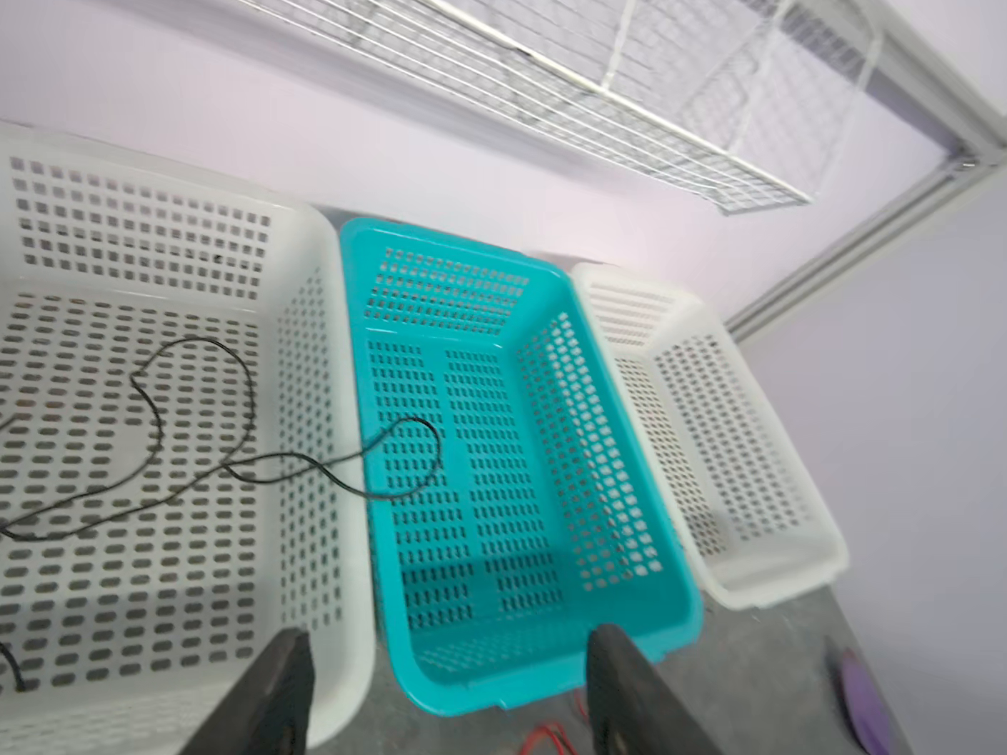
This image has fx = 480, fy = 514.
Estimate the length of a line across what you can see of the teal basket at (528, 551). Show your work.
Real size ≈ 35.5 cm
Opposite edges: (411, 227), (565, 690)
Size in pixels = √((565 - 411)² + (690 - 227)²) = 488 px
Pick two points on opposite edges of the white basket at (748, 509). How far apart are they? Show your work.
Real size ≈ 35.4 cm
Opposite edges: (654, 283), (786, 599)
Size in pixels = √((786 - 654)² + (599 - 283)²) = 342 px
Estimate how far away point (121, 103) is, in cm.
36.8
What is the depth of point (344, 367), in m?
0.334
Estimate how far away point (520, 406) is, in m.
0.537
